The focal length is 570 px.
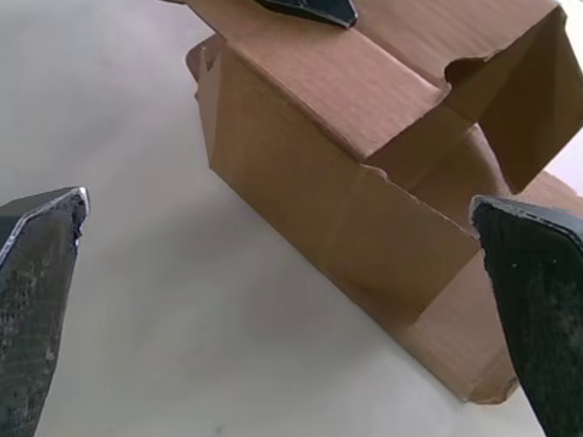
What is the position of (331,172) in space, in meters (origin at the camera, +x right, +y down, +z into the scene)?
(0.011, -0.014, 0.174)

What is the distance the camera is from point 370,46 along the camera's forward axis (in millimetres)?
174

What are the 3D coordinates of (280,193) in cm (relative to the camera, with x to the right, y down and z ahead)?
(-0.5, -0.9, 20.9)

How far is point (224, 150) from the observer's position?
0.718ft

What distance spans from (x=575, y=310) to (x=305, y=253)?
0.498ft

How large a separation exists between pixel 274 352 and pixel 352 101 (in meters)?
0.097

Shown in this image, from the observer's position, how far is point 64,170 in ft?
0.769

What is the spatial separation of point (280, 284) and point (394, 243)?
0.056 m

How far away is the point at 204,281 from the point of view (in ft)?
0.718

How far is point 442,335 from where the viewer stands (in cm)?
21.3

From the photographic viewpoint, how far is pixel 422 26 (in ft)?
0.594

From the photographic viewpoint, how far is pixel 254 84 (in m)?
0.170

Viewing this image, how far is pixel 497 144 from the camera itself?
0.244 meters

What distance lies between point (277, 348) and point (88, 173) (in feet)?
0.356

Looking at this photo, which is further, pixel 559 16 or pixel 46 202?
pixel 559 16

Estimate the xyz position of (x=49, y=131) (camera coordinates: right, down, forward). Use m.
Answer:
(-0.110, -0.039, 0.244)

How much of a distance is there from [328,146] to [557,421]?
9.9 cm

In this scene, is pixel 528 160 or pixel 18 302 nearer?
pixel 18 302

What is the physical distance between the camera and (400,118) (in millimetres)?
162

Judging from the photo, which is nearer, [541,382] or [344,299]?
[541,382]

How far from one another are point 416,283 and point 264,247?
0.203 feet
